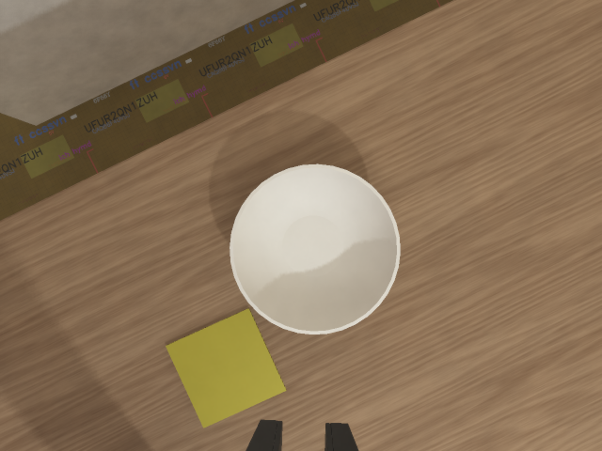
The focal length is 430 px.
Input: I need to point straight at the bowl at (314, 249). How much left/right, how much up/down?
[A] right by 6 mm and up by 36 mm
[B] right by 6 mm and down by 36 mm
Output: A
Input: Looking at the image, how far left or right of the fingertips is the tile?
[A] right by 82 mm
[B] left by 82 mm
Output: B
Input: fingertips—the point at (596, 222) distance?
[A] 151 mm
[B] 434 mm
[C] 256 mm
Output: B
Input: Please report the distance between the fingertips and the point at (574, 150).
[A] 271 mm
[B] 434 mm
Output: B
